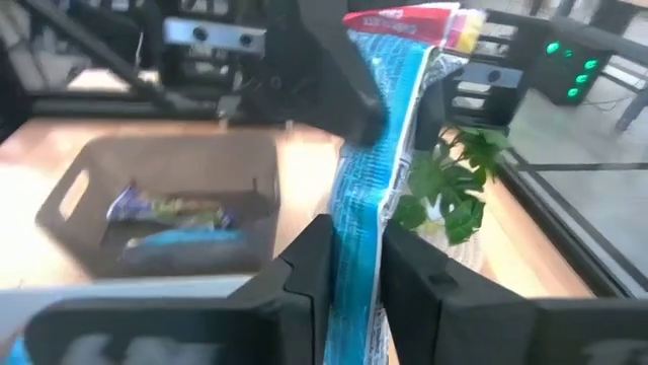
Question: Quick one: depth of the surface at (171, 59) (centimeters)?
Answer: ~14.6 centimeters

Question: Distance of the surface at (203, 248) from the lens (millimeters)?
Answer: ~312 millimeters

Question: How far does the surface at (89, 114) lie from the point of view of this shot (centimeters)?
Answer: ~51.6 centimeters

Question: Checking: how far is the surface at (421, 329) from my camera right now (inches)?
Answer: ~2.8 inches

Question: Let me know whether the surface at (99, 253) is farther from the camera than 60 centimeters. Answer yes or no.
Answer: no

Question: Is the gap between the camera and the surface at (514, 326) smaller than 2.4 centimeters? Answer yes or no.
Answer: no

